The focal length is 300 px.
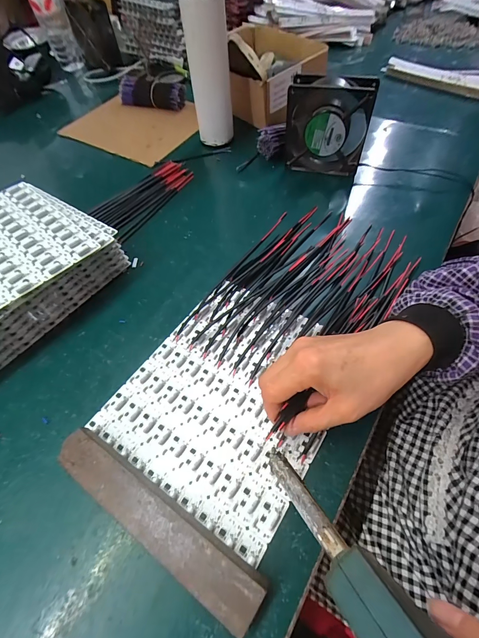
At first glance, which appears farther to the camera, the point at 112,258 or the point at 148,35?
the point at 148,35

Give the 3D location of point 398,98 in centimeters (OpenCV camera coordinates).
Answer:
(32.6, -44.7, 63.9)

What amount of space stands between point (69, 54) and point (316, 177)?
72.3 cm

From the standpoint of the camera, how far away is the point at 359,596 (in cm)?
13.8

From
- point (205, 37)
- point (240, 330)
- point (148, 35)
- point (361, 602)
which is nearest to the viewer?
point (361, 602)

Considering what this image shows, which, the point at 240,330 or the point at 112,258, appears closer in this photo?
the point at 240,330

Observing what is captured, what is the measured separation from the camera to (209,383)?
0.309 meters

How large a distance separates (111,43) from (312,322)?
84.5 centimetres

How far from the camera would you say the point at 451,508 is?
266 mm

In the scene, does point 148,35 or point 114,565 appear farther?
point 148,35

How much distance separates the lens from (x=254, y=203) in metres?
0.487

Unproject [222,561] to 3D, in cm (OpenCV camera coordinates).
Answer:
(-1.2, 17.4, 20.7)

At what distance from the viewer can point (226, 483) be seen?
25.5 cm

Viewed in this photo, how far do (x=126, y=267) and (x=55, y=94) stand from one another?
2.184 ft

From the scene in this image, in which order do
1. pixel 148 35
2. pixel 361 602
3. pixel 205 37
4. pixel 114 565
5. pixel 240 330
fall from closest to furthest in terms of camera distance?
pixel 361 602, pixel 114 565, pixel 240 330, pixel 205 37, pixel 148 35

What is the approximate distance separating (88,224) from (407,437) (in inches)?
17.76

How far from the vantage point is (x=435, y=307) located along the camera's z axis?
0.847 feet

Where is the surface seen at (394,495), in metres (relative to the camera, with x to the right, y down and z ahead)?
(0.161, 0.184, 0.301)

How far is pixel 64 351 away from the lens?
0.347 metres

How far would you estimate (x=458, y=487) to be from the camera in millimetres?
270

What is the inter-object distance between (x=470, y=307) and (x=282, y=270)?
20.5 cm

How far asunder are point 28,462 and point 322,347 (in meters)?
0.287

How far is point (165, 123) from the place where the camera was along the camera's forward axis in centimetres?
61.5
